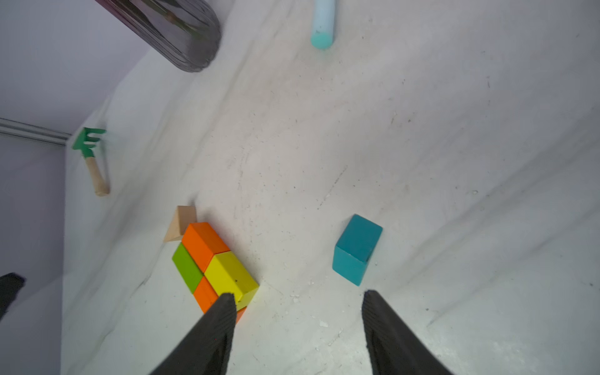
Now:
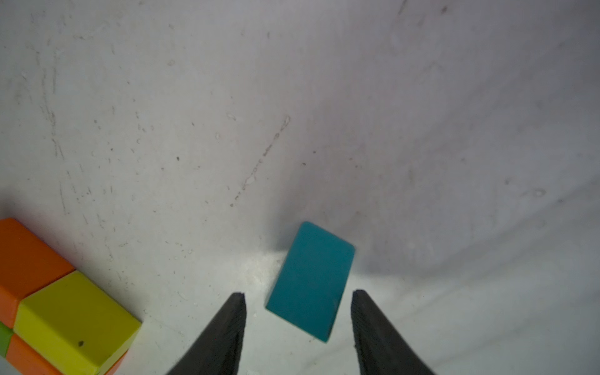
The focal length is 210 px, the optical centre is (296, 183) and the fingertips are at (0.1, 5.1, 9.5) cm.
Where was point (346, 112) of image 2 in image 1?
[372, 161]
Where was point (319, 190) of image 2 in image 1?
[361, 198]
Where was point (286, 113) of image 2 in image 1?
[345, 164]
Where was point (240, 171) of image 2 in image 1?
[323, 191]
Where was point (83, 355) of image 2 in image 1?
[237, 286]
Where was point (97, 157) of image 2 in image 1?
[257, 189]
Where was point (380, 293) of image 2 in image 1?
[399, 256]
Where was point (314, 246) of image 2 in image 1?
[360, 228]
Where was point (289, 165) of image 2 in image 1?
[346, 187]
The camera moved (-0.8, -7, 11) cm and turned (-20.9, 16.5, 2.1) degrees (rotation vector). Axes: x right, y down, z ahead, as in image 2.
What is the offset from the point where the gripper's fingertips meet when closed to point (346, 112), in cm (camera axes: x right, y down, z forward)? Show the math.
Same point in image 1: (372, 161)
Lens distortion: small
Corrected for the turn = (372, 161) rotated by (20.9, -16.5, -2.1) degrees = (310, 78)
Shift in x = 310 − 346 = -36 px
Pixels from centre = 310 − 296 = 14 px
Depth = (focal length × move right − pixels from centre × move ahead) ÷ shift = (210 × (-0.8) − 14 × 11) ÷ (-36) = (-168 − 154) ÷ (-36) = -322 ÷ (-36) = 8.9 cm
Right of the camera ≈ 2.1 cm
Down from the camera ≈ -2.8 cm
From the fingertips = (right, down, depth) − fingertips = (2.1, -2.8, 8.9) − (0.1, 5.1, 9.5) = (2.0, -7.9, -0.6) cm
Between the fingers? no
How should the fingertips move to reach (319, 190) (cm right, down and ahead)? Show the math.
Same point in image 1: (361, 198)
Lens distortion: small
Corrected for the turn = (361, 198) rotated by (20.9, -16.5, -2.1) degrees = (298, 119)
Shift in y = 119 − 190 = -71 px
Pixels from centre = 119 − 183 = -64 px
Depth = (focal length × move down − pixels from centre × move ahead) ÷ shift = (210 × (-7) − (-64) × 11) ÷ (-71) = (-1470 − (-704)) ÷ (-71) = -766 ÷ (-71) = 10.8 cm
Right of the camera = (x − centre x) × depth ÷ focal length = (319 − 296) × 10.8 ÷ 210 = 1.2 cm
Down from the camera = (y − centre y) × depth ÷ focal length = (190 − 183) × 10.8 ÷ 210 = 0.4 cm
From the fingertips = (right, down, depth) − fingertips = (1.2, 0.4, 10.8) − (0.1, 5.1, 9.5) = (1.1, -4.7, 1.3) cm
Between the fingers? no
